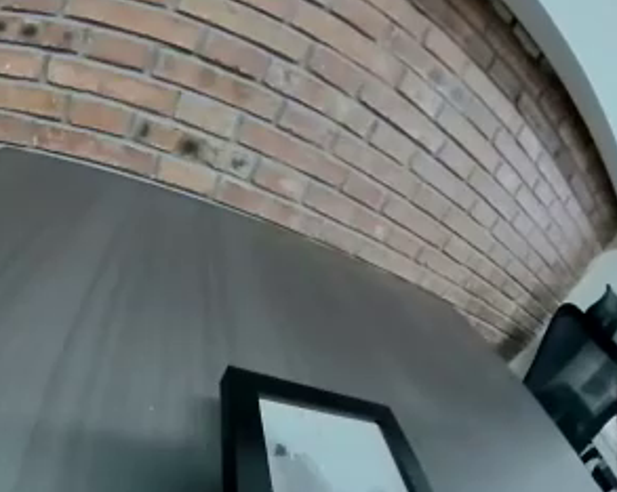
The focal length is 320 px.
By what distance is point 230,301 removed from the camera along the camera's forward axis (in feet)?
1.109

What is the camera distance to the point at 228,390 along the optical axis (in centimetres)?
13.4

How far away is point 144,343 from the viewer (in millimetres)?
217

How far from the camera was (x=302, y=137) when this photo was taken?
664 millimetres

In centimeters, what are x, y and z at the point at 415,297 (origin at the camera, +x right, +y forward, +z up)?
(27.3, 79.5, -12.1)

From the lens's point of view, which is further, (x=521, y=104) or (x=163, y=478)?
(x=521, y=104)

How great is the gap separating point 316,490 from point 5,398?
0.596 ft

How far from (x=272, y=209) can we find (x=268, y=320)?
399mm

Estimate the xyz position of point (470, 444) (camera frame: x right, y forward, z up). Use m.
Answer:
(0.209, 0.322, -0.227)

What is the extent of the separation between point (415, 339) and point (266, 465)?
480 mm

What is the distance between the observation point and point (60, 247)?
10.82 inches

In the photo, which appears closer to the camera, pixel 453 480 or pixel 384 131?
pixel 453 480

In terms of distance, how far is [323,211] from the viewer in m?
0.744

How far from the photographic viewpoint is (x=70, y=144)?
51.5 centimetres

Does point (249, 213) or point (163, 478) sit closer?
point (163, 478)

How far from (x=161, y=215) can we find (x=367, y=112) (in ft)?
1.526

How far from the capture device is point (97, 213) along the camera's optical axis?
1.249 feet

